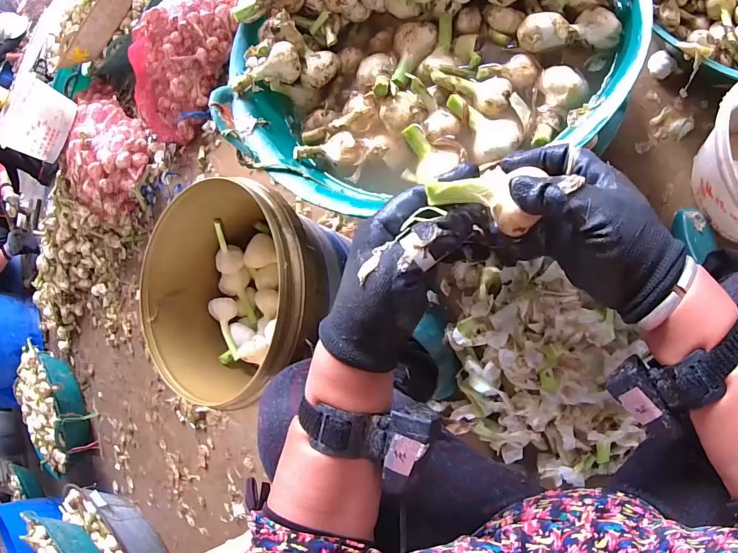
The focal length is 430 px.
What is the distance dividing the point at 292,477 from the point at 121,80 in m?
1.720

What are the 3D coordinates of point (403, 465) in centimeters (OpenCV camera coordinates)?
(1.9, 13.4, 28.1)

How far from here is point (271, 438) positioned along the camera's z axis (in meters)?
0.361

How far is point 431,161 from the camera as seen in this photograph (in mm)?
445

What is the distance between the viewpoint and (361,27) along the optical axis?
519 mm

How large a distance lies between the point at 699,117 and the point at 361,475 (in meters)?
0.805

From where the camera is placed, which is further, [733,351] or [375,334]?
[375,334]

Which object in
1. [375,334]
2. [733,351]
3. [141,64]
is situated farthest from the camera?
[141,64]

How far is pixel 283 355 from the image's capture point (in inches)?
18.76

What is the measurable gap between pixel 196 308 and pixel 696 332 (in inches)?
26.92

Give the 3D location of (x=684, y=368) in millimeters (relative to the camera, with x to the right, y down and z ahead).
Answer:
(184, 61, 199)

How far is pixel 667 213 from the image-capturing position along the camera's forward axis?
59.3cm

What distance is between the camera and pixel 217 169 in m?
1.068

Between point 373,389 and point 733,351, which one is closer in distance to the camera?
point 733,351

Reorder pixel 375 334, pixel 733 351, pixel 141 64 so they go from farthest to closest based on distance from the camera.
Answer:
pixel 141 64
pixel 375 334
pixel 733 351

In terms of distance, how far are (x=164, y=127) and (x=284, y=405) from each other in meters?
1.015

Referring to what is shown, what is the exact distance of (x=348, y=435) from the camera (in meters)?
0.282

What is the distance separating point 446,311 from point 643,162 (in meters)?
0.454

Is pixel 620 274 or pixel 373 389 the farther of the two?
pixel 373 389

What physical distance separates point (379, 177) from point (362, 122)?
0.243 ft

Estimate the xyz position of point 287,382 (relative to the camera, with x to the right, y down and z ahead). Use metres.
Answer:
(-0.079, 0.099, 0.391)

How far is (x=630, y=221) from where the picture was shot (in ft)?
0.673

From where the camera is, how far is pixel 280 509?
28.5 centimetres
